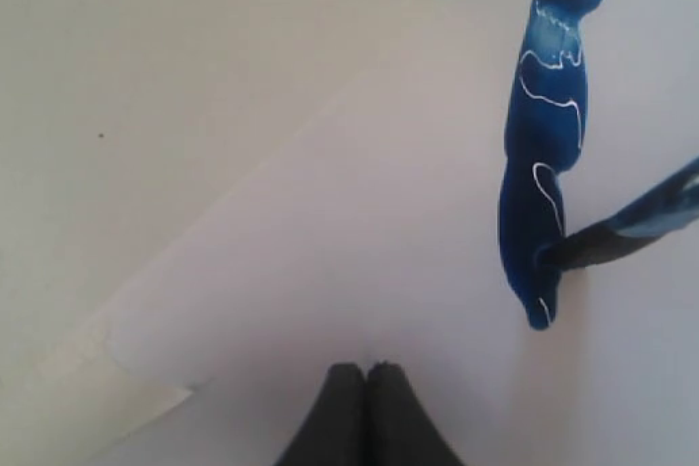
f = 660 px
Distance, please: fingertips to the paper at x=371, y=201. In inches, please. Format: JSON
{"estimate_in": 2.0}
